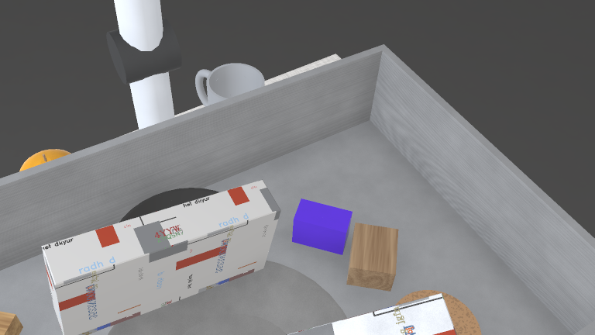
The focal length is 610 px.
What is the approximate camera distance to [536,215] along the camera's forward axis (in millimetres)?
611

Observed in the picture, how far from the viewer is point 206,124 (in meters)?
0.667

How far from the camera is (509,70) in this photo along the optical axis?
1991mm

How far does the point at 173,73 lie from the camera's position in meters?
1.900

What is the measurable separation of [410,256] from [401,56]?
1420 millimetres

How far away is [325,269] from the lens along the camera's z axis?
669 mm

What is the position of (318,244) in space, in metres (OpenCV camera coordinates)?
(0.024, 0.085, 0.681)

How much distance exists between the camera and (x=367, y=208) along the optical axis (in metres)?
0.728

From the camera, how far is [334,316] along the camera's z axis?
1.806 feet

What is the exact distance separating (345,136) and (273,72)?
115.7cm

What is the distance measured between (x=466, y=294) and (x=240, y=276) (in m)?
0.252

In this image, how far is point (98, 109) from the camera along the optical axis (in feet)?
5.835

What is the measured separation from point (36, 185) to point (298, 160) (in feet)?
1.014

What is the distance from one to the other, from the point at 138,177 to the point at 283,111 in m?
0.181

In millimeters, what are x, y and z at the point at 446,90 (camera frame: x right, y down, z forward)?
(468, -242, 1908)

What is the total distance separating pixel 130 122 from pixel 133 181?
1.130 meters

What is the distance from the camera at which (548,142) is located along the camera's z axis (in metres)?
1.775

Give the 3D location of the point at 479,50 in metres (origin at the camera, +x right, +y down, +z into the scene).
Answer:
(0.615, -0.397, 2.056)
